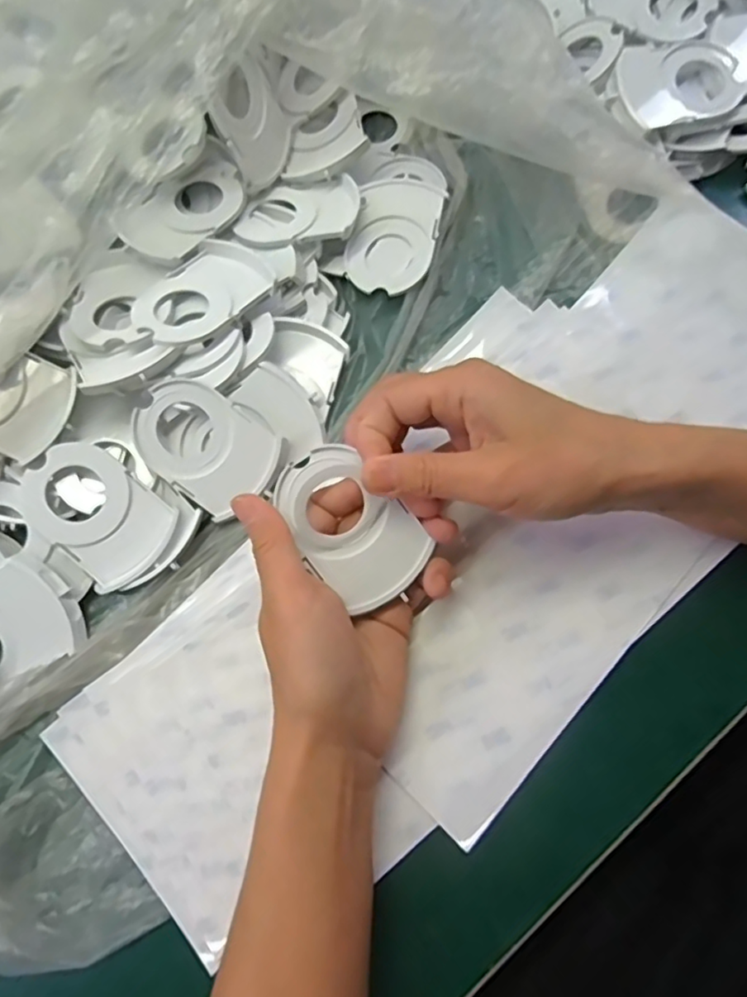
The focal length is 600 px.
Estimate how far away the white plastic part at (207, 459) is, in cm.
32.0
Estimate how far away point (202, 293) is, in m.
0.331
